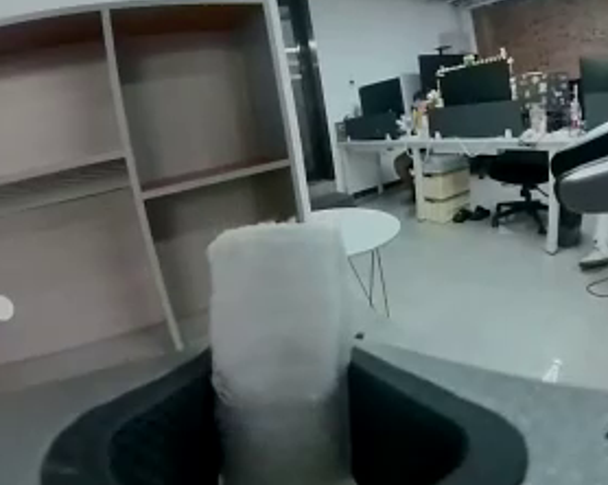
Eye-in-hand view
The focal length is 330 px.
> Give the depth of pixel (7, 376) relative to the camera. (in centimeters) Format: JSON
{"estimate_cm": 45.8}
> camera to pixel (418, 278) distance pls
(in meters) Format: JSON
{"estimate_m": 2.161}
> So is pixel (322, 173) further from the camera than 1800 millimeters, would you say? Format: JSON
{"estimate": true}
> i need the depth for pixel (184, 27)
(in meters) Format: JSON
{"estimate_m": 0.482}
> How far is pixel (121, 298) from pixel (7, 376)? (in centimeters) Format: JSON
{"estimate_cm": 26.2}
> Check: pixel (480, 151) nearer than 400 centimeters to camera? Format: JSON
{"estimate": true}
